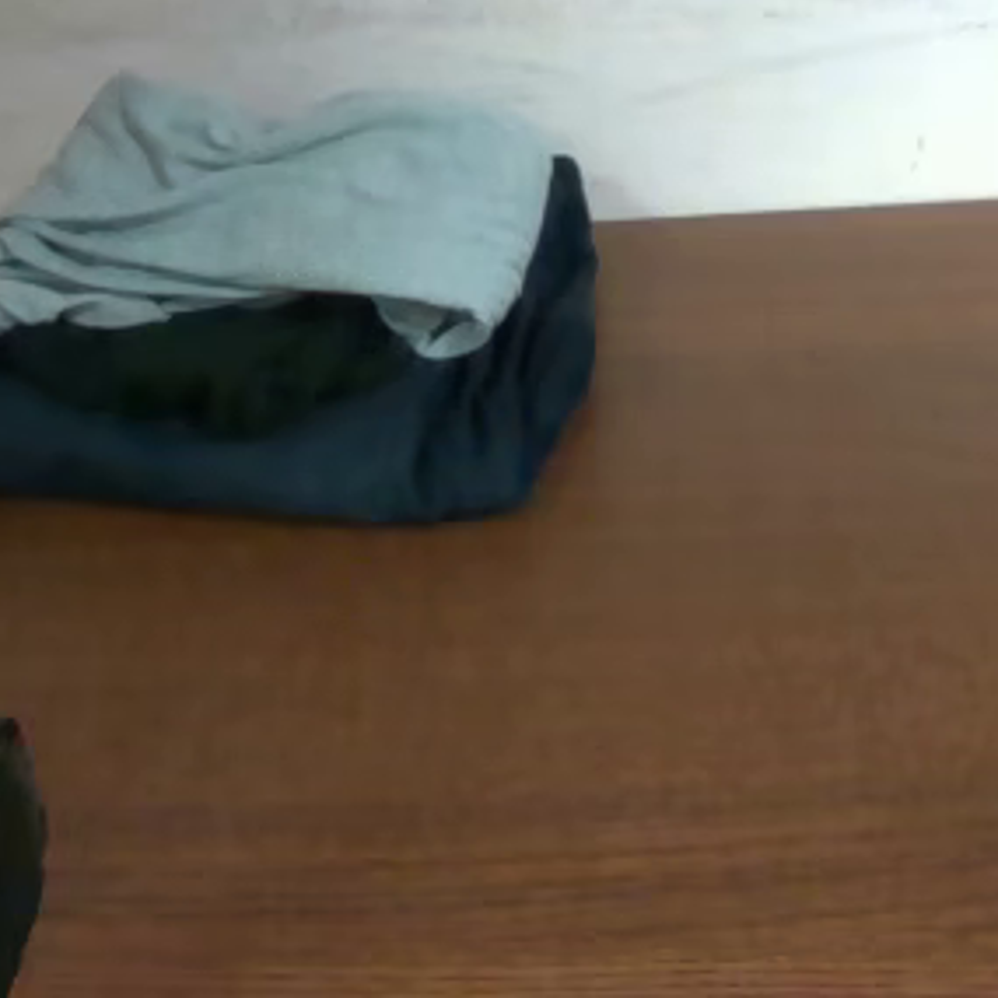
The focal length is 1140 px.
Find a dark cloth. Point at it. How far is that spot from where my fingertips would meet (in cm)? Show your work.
Where the fingertips would meet: pixel (588, 772), depth: about 9.5 cm
Dark cloth: pixel (232, 369), depth: about 40.7 cm
Forward = object depth - fingertip depth = 40.7 - 9.5 = 31.2 cm
Right of the fingertips: about -13.1 cm
Down from the fingertips: about -3.4 cm
Total distance = sqrt(forward^2 + right^2 + down^2) = sqrt(31.2^2 + (-13.1)^2 + (-3.4)^2) = 34.0 cm
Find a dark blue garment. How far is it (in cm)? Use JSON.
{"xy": [428, 449], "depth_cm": 39.7}
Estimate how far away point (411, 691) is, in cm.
33.4
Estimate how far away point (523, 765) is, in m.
0.31
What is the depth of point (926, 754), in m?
0.30
